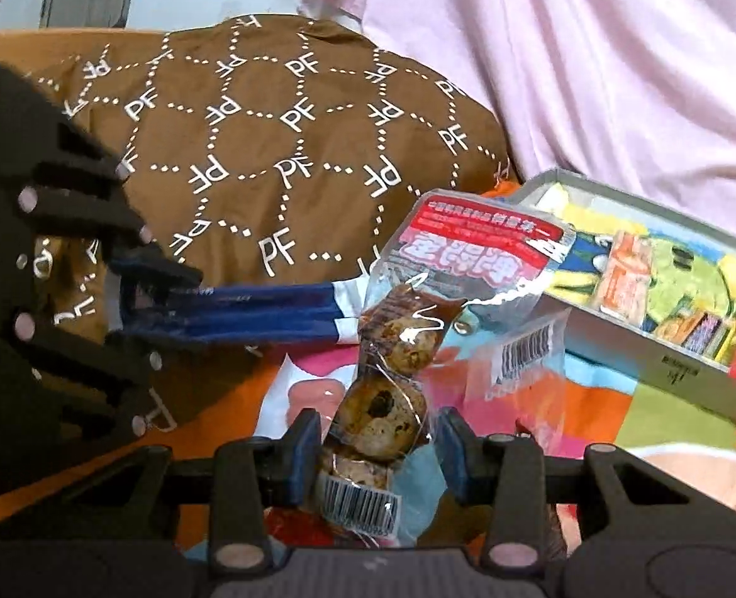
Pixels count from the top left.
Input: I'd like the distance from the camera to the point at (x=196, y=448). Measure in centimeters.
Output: About 22.4 centimeters
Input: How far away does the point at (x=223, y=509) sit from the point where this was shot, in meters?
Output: About 0.067 meters
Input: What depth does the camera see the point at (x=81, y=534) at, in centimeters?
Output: About 5.3 centimeters
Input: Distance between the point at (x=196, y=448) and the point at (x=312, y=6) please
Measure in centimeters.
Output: About 66.2 centimeters
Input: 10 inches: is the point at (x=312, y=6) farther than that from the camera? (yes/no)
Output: Yes
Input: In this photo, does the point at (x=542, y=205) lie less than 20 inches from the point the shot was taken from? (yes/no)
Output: Yes
